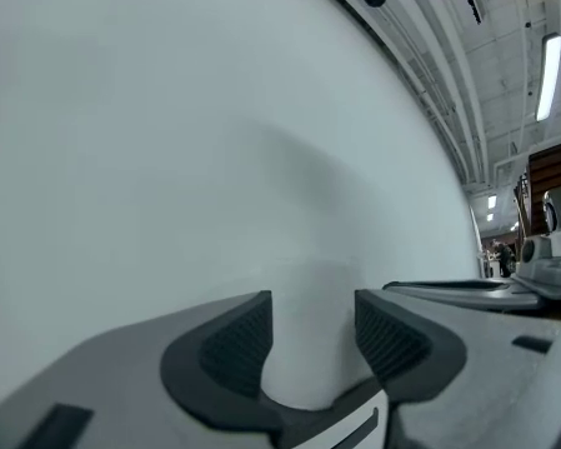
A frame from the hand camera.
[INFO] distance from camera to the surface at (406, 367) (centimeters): 5.1
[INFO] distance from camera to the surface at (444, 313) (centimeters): 5.2
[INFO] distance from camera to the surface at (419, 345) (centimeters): 4.5
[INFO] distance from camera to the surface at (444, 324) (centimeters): 4.5
